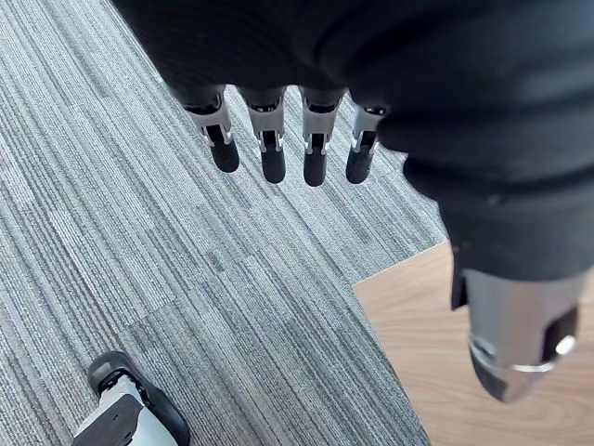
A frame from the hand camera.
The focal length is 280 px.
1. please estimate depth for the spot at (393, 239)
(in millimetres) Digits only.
726
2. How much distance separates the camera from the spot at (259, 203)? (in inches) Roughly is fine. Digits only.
25
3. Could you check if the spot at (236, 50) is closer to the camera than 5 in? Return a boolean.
true
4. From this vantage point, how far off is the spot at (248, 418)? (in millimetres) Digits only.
463
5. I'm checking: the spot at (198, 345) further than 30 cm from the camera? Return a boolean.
true
